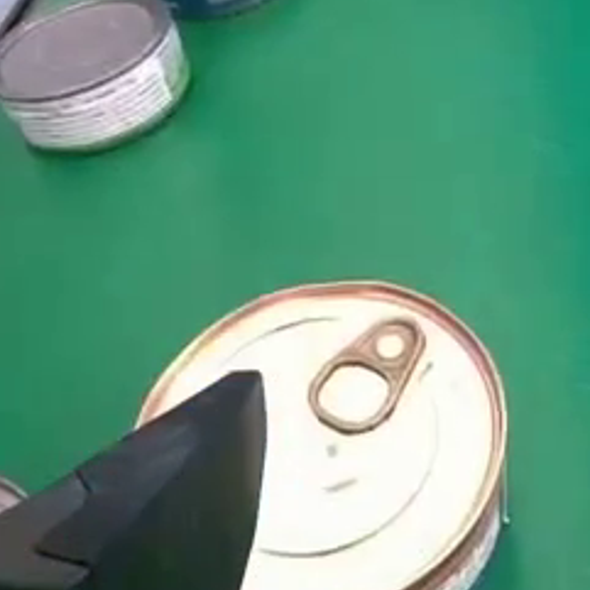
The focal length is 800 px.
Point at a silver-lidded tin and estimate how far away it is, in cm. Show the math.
Location: (86, 69)
Opposite edges: (6, 108), (179, 39)
Span in the image = sqrt((179 - 6)**2 + (108 - 39)**2) = 186 px
True span ~ 7.9 cm
Depth = focal length * true span / span in the image = 800 * 7.9 / 186 = 34.0 cm
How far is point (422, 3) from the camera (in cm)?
38.9
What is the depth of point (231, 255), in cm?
28.9
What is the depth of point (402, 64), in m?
0.355
